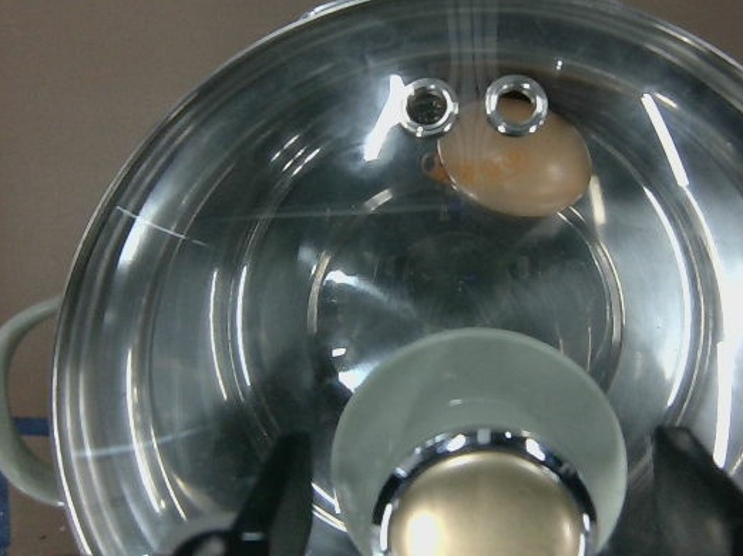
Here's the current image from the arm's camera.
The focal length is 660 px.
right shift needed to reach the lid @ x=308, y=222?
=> No.
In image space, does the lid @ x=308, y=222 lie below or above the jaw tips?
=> Above.
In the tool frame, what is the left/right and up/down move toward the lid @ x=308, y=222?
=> Left 6.2 cm / up 4.2 cm.
